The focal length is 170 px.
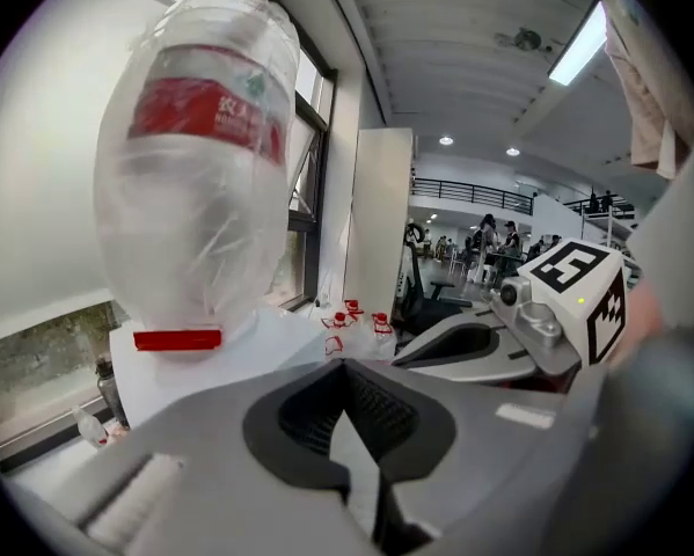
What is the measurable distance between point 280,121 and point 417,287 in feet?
4.43

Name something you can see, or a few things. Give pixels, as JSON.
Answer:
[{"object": "red label", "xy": [214, 103]}]

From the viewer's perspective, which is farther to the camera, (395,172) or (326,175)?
(326,175)

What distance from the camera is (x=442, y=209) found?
237.10 inches

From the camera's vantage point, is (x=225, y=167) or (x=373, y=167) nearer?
(x=225, y=167)

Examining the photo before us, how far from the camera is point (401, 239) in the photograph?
1.18 meters

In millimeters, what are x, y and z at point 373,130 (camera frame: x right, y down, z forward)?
(203, -1113, 1076)

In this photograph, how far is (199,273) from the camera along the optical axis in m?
0.13

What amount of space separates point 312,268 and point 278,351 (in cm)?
127.7

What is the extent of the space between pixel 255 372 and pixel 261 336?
72mm

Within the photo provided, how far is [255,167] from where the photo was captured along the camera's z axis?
0.476 feet

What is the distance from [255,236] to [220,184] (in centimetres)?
6.5

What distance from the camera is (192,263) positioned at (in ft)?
0.39

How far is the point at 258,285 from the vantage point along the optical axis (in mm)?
209

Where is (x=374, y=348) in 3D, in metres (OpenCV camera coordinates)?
(0.172, 0.434, 1.029)

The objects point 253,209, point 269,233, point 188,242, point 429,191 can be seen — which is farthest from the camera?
point 429,191

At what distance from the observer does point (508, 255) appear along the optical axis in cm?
297.0

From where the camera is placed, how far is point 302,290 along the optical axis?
153.8cm
